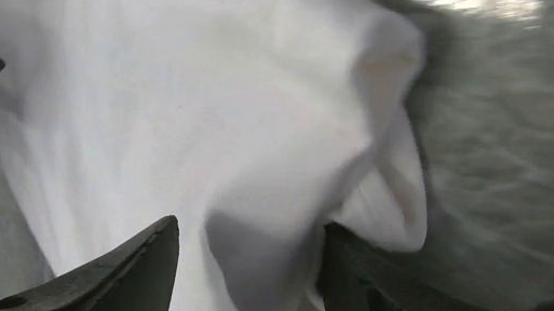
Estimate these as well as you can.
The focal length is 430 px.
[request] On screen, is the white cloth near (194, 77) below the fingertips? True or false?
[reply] False.
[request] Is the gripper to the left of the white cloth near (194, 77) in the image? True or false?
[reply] false
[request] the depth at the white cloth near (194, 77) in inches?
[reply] Roughly 6 inches.
